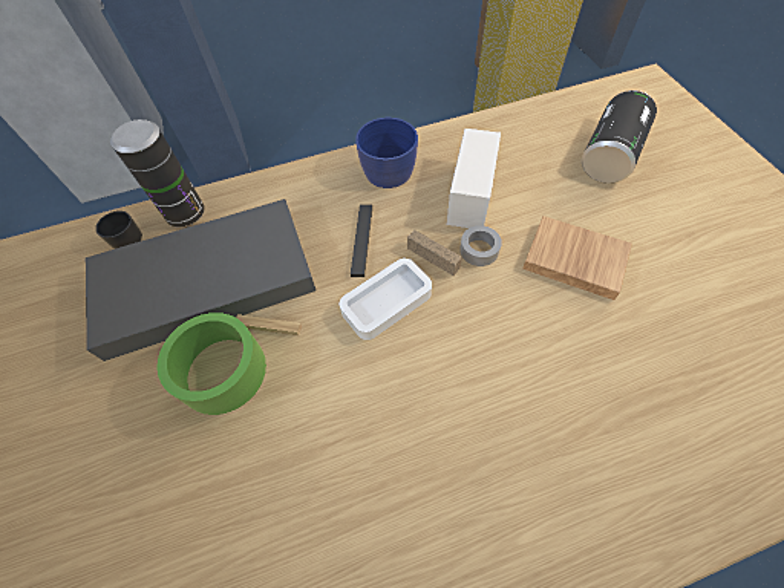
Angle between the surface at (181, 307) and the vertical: 90 deg
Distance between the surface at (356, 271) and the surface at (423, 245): 8.7 cm
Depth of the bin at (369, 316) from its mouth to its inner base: 1.2 cm
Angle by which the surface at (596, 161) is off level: 90 deg
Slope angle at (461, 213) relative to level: 90 deg
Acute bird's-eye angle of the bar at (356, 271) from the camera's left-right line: 86 deg
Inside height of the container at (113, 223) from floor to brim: 2.3 cm
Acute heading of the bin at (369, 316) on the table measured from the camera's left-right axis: 38 deg
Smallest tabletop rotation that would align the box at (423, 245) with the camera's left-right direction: 38 deg
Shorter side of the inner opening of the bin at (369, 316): 3.9 cm
